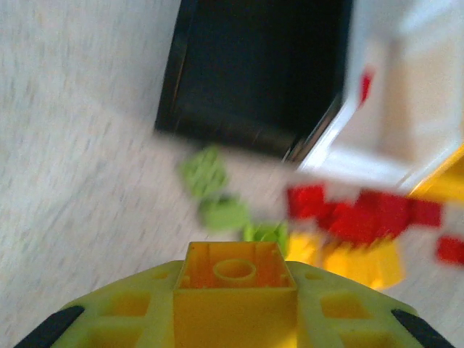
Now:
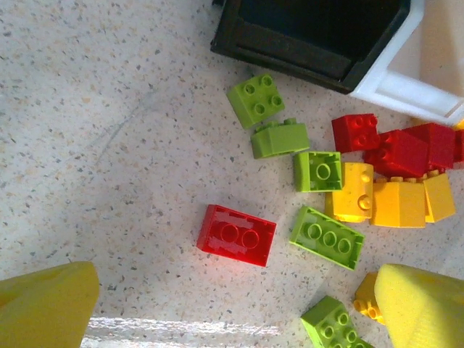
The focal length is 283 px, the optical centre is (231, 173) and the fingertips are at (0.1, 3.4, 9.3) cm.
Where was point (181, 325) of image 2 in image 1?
out of view
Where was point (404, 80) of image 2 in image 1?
[353, 152]
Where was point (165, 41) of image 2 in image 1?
[115, 119]
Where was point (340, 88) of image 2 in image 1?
[288, 159]
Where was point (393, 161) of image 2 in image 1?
[341, 230]
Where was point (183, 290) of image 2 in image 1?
out of view
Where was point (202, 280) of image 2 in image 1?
out of view
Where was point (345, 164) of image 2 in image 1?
[290, 235]
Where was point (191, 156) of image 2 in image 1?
[136, 228]
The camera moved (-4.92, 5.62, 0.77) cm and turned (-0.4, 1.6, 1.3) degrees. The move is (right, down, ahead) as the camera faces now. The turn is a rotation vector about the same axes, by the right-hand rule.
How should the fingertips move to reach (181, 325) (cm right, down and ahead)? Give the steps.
Match in image 1: out of view, so can't triangulate
Depth by eye ≈ 19.7 cm
Right of the camera = (x − centre x) × depth / focal length = (181 − 231) × 19.7 / 283 = -3.5 cm
Down from the camera = (y − centre y) × depth / focal length = (325 − 173) × 19.7 / 283 = 10.6 cm
Offset = (right, down, depth) − fingertips = (-3.5, 10.6, 19.7) − (0.1, 3.4, 9.3) = (-3.6, 7.2, 10.4) cm
Between the fingers? no
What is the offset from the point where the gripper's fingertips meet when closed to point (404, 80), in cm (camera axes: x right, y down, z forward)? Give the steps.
Match in image 1: (353, 152)
Lens distortion: small
With the camera's turn undone = (353, 152) rotated by (0.4, -1.6, -1.3) degrees = (343, 148)
Disparity in y = 148 − 80 = 68 px
Pixels from centre = 148 − 173 = -25 px
Depth = (focal length × move down − pixels from centre × move ahead) / disparity = (283 × 5.62 − (-25) × 0.77) / 68 = (1590.46 − (-19.25)) / 68 = 1609.71 / 68 = 23.7 cm
Right of the camera ≈ 14.6 cm
Down from the camera ≈ -7.9 cm
Offset = (right, down, depth) − fingertips = (14.6, -7.9, 23.7) − (0.1, 3.4, 9.3) = (14.5, -11.3, 14.4) cm
Between the fingers? no
